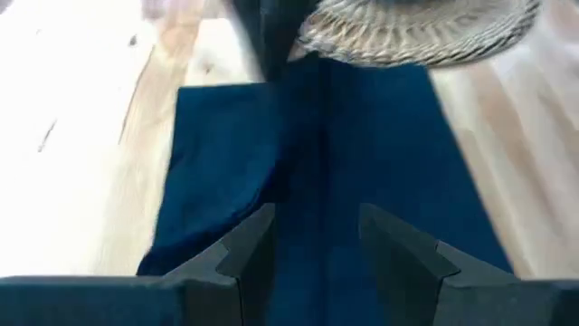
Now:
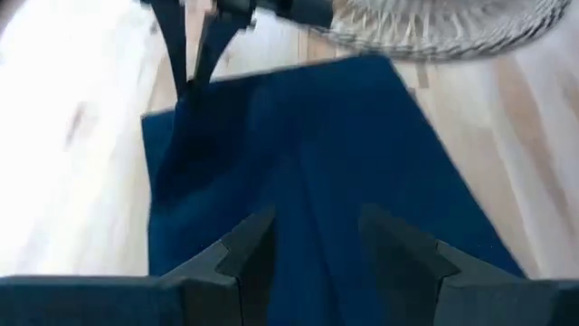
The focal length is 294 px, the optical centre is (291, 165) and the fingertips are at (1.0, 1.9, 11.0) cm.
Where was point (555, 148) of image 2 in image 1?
[536, 149]
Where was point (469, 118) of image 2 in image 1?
[451, 120]
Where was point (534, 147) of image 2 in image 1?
[515, 149]
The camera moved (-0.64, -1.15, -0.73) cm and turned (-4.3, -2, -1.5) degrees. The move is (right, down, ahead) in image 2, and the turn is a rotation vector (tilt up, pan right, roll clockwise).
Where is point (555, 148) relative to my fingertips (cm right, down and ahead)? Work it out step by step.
In image 1: (536, 149)
Lens distortion: small
Without the rotation = (536, 149) rotated by (4.3, 2, 1.5) degrees = (556, 133)
Disparity in y = 133 − 148 = -15 px
Pixels from centre = 133 − 165 = -32 px
Depth = (focal length × move down − pixels from centre × move ahead) ÷ disparity = (294 × (-1.15) − (-32) × (-0.73)) ÷ (-15) = (-338.1 − 23.36) ÷ (-15) = -361.46 ÷ (-15) = 24.1 cm
Right of the camera ≈ 22.0 cm
Down from the camera ≈ -1.4 cm
Offset = (right, down, depth) − fingertips = (22.0, -1.4, 24.1) − (1.0, 1.9, 11.0) = (21.0, -3.3, 13.1) cm
Is that point where the fingertips would close? no
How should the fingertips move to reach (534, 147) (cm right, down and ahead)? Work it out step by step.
In image 1: (515, 149)
Lens distortion: small
Without the rotation = (515, 149) rotated by (4.3, 2, 1.5) degrees = (534, 132)
Disparity in y = 132 − 147 = -15 px
Pixels from centre = 132 − 165 = -33 px
Depth = (focal length × move down − pixels from centre × move ahead) ÷ disparity = (294 × (-1.15) − (-33) × (-0.73)) ÷ (-15) = (-338.1 − 24.09) ÷ (-15) = -362.19 ÷ (-15) = 24.1 cm
Right of the camera ≈ 20.2 cm
Down from the camera ≈ -1.5 cm
Offset = (right, down, depth) − fingertips = (20.2, -1.5, 24.1) − (1.0, 1.9, 11.0) = (19.2, -3.4, 13.1) cm
Is that point where the fingertips would close? no
